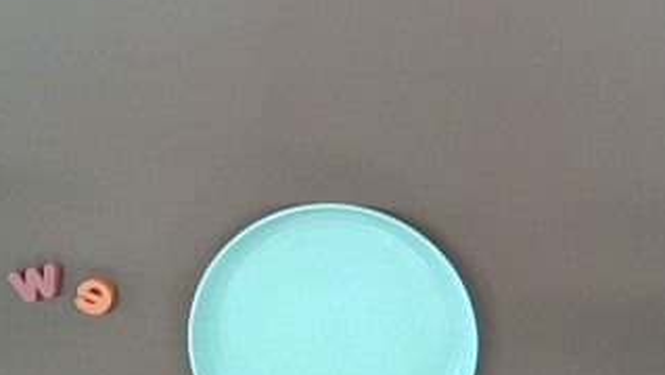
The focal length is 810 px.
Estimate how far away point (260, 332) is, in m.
0.571
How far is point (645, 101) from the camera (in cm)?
54.1
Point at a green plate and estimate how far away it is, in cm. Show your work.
Position in the image: (333, 342)
Endpoints: (187, 341), (477, 341)
Apparent size = 477 - 187 = 290 px
Actual size ≈ 19.9 cm
Distance = focal length × actual size / apparent size = 810 × 19.9 / 290 = 55.6 cm
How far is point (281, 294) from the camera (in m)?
0.566
